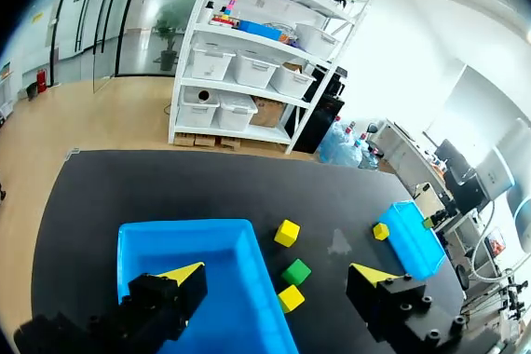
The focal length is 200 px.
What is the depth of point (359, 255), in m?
0.39
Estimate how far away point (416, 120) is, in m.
2.64
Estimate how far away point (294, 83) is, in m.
1.35
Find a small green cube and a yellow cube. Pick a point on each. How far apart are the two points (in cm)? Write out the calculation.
Small green cube: pixel (297, 272), depth ≈ 27.8 cm
Yellow cube: pixel (287, 235), depth ≈ 31.7 cm
Offset across the image ≈ 5.3 cm
Depth offset = 31.7 - 27.8 = 3.9 cm
Straight-line distance = √(offset across the image² + depth offset²) = √(5.3² + 3.9²) = 6.6 cm
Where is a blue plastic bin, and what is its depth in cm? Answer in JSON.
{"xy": [415, 242], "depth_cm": 38.7}
